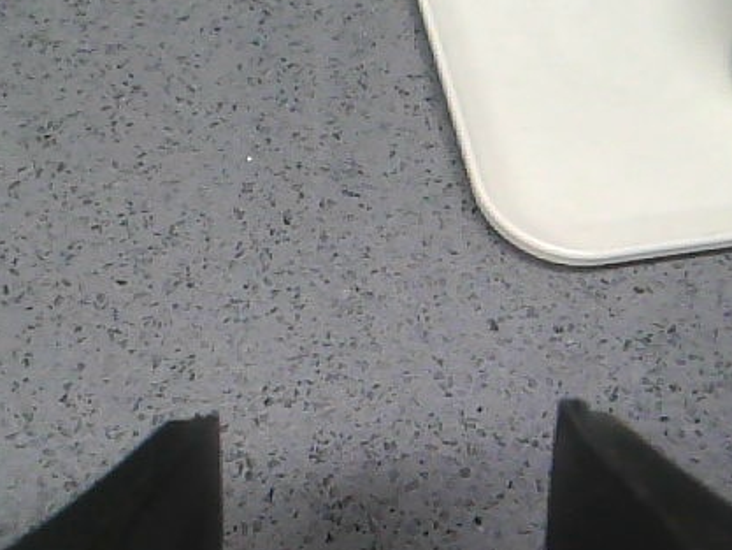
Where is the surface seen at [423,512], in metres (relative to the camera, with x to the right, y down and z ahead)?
(0.016, 0.065, 0.237)

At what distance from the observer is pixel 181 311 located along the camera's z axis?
262mm

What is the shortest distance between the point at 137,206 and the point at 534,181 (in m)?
0.13

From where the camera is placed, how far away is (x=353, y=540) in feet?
0.76

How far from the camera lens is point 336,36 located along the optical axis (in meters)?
0.32

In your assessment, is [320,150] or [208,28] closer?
[320,150]

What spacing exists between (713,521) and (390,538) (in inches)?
6.19

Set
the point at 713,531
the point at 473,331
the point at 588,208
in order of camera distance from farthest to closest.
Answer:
the point at 588,208, the point at 473,331, the point at 713,531

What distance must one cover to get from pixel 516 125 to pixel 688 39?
84mm

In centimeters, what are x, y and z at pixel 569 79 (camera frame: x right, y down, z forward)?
(7.5, -7.2, 31.6)

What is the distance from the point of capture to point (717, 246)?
0.28 metres

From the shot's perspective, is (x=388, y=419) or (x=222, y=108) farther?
(x=222, y=108)

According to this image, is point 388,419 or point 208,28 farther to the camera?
point 208,28

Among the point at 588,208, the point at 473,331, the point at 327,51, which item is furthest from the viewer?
the point at 327,51

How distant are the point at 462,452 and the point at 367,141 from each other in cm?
11.3

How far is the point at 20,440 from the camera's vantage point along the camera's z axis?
0.789ft

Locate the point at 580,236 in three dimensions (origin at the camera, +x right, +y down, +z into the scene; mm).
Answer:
(70, -13, 281)

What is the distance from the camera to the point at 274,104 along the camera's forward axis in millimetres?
304

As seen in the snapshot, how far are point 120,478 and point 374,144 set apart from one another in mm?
212

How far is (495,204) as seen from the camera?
0.27 m

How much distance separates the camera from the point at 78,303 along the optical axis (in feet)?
0.86

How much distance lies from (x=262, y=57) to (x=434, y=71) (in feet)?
0.21

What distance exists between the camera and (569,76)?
0.32m
